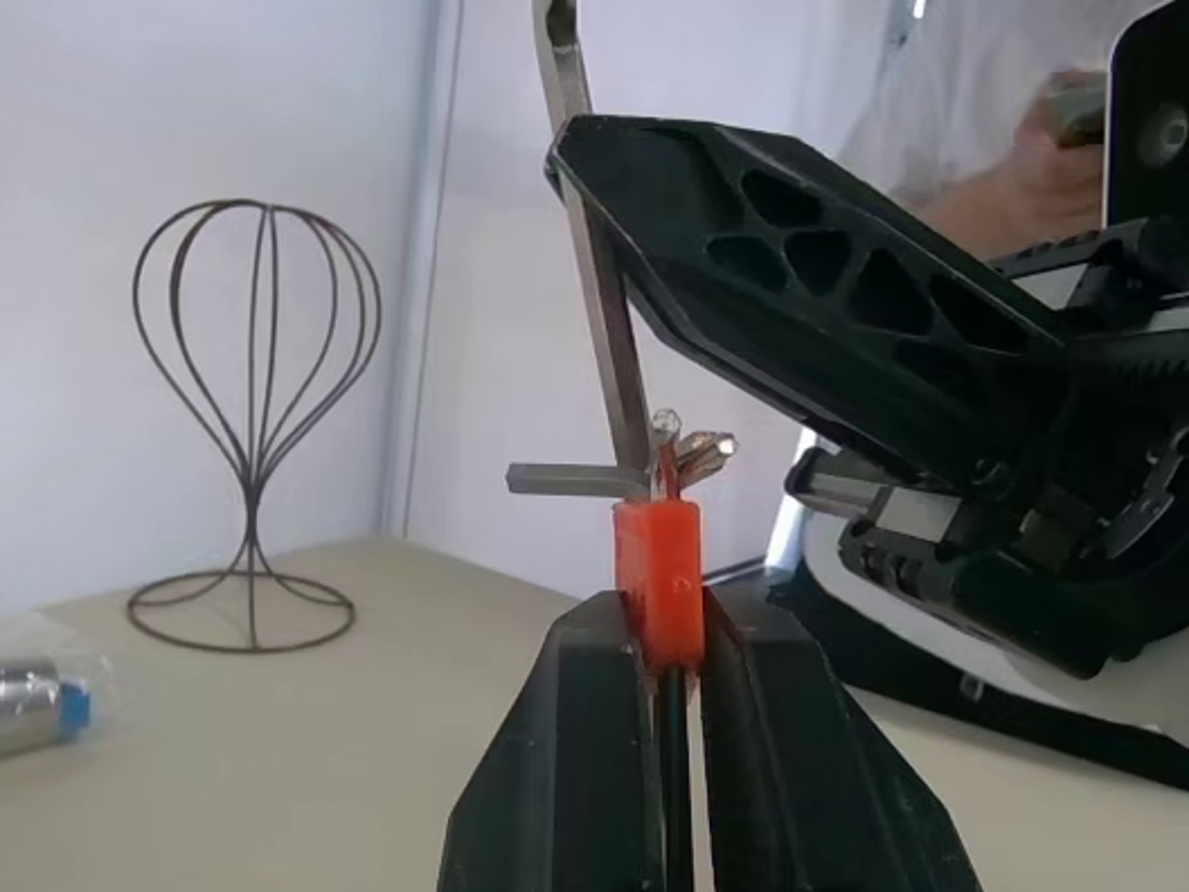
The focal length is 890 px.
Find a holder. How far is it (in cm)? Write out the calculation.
Position in the image: (654, 582)
Edge pixels: (656, 498), (662, 667)
Span in pixels = √((662 − 656)² + (667 − 498)²) = 169 px
Actual span ≈ 1.7 cm
Depth = focal length × actual span / span in pixels = 890 × 1.7 / 169 = 9.0 cm
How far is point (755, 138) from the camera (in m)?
0.097
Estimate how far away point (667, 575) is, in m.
0.091
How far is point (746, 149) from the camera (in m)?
0.096
